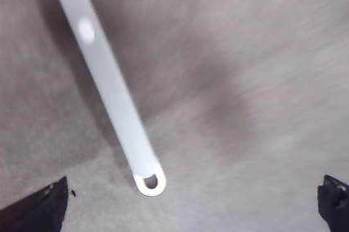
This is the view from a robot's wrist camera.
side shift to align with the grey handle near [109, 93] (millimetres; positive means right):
-60
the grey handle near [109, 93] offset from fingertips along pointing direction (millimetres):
134
